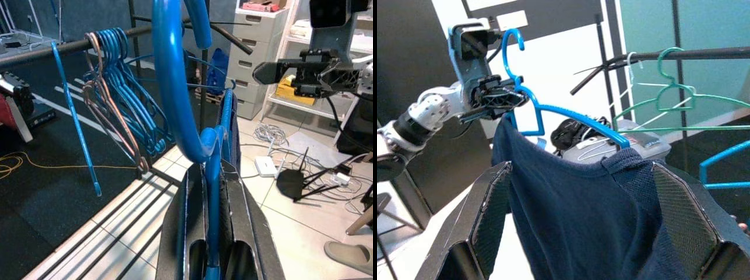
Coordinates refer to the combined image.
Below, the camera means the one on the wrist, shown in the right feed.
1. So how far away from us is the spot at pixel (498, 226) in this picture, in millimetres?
85 millimetres
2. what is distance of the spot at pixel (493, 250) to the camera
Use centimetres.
8.1 centimetres
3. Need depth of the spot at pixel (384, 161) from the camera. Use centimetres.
36.3 centimetres
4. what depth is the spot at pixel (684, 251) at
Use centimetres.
7.8 centimetres
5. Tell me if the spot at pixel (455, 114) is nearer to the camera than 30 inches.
yes
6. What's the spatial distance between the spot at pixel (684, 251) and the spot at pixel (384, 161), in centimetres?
42.8 centimetres
